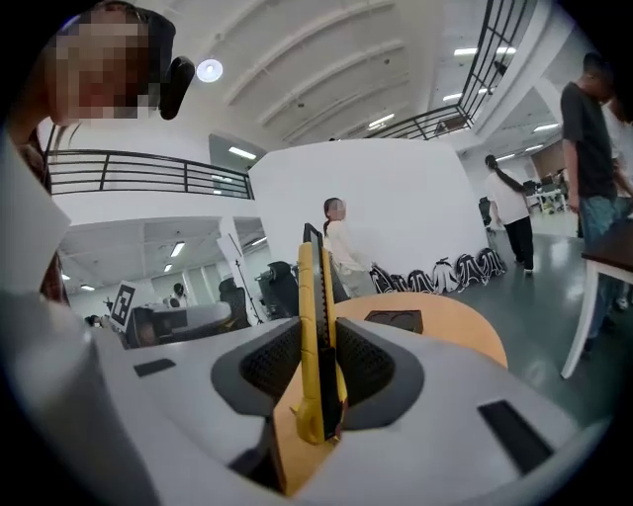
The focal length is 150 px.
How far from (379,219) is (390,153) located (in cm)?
117.1

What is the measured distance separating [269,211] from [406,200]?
2962 mm

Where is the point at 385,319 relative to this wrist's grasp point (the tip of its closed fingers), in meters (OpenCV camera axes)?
(0.269, 0.229, 0.412)

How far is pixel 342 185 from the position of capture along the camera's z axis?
258.9cm

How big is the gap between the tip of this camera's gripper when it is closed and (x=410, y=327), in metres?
0.50

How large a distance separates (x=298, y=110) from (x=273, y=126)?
4.217 feet

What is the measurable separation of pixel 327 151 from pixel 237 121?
4.48 m

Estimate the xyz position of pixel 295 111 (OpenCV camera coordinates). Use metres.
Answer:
(-0.910, -5.529, 4.779)

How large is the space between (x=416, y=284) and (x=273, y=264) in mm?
2111

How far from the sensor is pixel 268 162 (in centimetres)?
342.3

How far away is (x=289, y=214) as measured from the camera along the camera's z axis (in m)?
3.26

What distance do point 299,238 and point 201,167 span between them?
3071 millimetres

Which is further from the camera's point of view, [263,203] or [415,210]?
[263,203]

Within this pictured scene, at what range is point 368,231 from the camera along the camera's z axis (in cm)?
248.5

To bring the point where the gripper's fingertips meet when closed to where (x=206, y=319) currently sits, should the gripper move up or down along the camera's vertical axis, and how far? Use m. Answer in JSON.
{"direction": "down", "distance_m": 0.026}

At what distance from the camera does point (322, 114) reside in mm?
5133

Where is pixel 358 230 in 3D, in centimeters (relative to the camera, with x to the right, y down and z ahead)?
(71.9, -29.3, 256.8)

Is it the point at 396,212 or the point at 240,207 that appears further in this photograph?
the point at 240,207

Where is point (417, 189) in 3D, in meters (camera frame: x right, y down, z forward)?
(1.601, -0.930, 2.041)

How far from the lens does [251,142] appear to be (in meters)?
4.61

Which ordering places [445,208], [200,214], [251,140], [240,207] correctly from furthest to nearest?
1. [251,140]
2. [240,207]
3. [200,214]
4. [445,208]

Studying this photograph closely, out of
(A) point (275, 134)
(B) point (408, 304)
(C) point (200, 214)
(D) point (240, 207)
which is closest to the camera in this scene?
(B) point (408, 304)

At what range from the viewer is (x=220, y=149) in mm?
4233

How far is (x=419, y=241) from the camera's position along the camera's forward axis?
6.906ft

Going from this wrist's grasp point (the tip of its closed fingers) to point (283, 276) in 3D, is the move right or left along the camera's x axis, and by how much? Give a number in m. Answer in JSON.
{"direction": "left", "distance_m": 0.360}

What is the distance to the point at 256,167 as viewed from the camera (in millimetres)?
3655

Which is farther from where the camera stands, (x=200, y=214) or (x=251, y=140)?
(x=251, y=140)
